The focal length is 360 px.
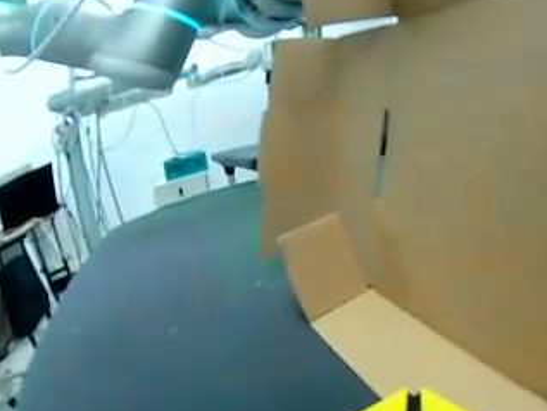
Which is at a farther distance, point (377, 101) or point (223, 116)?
point (223, 116)

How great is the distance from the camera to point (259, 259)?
10.99 inches

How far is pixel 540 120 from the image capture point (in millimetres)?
82

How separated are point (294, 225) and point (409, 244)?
0.080 meters

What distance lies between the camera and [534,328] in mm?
87

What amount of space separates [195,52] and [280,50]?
2.180 metres

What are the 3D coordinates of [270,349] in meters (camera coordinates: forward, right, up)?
(0.161, -0.004, -0.066)

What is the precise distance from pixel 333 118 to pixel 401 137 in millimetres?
61

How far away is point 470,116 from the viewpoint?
0.111m

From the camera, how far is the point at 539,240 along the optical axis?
3.34 inches

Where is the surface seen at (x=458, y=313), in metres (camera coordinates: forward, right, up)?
(0.123, 0.071, -0.042)

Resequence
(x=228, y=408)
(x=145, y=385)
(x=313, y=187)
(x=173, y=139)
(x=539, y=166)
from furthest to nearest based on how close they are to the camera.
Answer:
(x=173, y=139) → (x=313, y=187) → (x=145, y=385) → (x=228, y=408) → (x=539, y=166)

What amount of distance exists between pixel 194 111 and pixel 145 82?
7.148 feet

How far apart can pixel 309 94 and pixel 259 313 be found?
12.6 centimetres

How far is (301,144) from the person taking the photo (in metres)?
0.207

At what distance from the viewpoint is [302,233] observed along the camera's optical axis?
19.3 cm

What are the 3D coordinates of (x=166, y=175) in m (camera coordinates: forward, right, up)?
(2.691, -0.835, 0.240)

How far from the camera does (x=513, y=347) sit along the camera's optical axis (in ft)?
0.316

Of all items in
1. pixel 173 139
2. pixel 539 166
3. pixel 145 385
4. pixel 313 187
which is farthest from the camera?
pixel 173 139

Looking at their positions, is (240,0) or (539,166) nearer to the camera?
(539,166)

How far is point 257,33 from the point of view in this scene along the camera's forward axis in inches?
17.18

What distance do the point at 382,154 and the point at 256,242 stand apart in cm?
18.3

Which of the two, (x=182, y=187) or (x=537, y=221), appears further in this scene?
(x=182, y=187)
